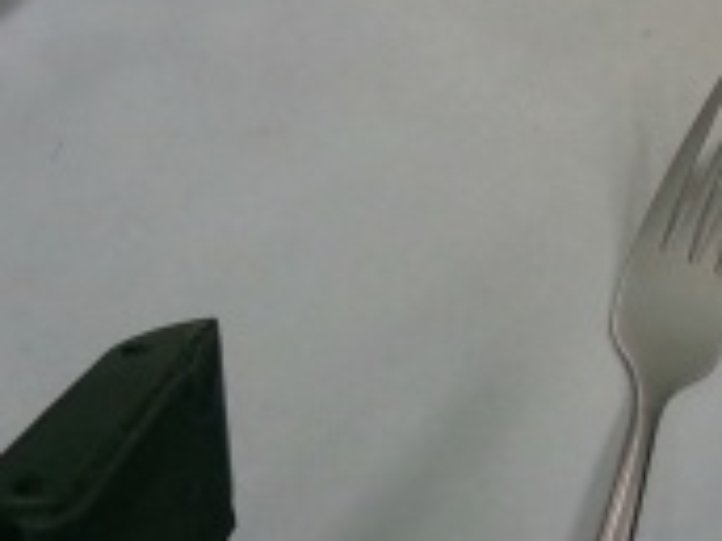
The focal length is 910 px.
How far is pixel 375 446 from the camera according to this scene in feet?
0.54

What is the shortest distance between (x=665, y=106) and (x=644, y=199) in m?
0.02

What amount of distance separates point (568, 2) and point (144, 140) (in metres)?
0.09

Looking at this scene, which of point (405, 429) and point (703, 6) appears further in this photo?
point (703, 6)

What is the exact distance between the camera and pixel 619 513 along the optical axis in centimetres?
15.9

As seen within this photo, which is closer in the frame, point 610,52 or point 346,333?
point 346,333

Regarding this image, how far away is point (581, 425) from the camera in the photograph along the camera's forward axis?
165 millimetres

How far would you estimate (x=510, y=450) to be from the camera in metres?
0.16

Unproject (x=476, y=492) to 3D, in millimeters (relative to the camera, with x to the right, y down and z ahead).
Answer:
(21, 40, 160)

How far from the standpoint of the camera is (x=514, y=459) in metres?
0.16

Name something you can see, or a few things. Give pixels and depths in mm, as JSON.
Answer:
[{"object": "fork", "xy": [669, 329], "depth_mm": 171}]

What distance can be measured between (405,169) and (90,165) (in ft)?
0.20

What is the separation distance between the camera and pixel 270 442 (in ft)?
0.54

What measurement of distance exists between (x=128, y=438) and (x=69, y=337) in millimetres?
99

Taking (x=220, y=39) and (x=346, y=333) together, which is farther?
(x=220, y=39)

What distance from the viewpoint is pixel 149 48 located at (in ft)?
0.62

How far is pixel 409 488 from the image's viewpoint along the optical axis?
0.16 m

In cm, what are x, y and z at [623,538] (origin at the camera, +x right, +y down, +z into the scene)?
(4.7, 4.8, 15.7)
